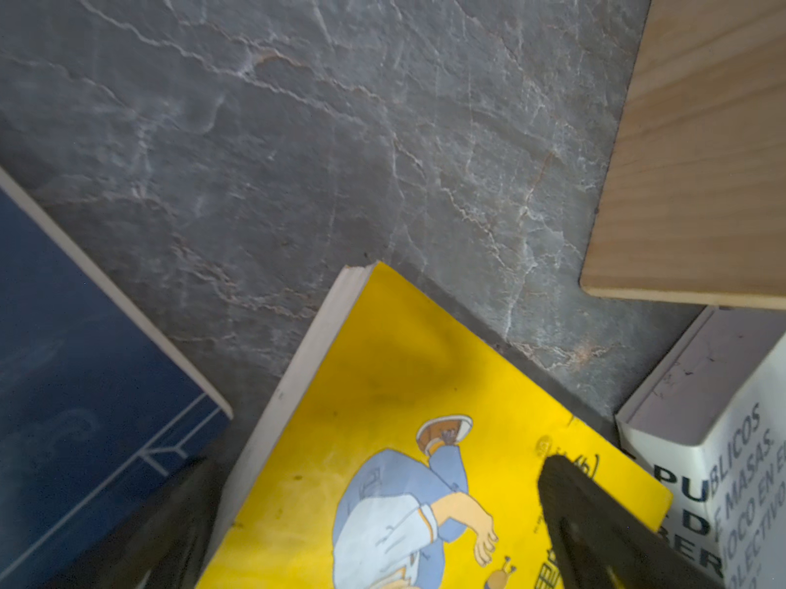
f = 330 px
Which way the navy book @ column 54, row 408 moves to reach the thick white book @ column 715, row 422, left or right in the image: right.
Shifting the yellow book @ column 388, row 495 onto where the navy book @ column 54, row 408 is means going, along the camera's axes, 7.6 centimetres to the left, 3.8 centimetres up and 3.4 centimetres back.
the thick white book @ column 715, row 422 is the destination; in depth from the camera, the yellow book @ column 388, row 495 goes farther
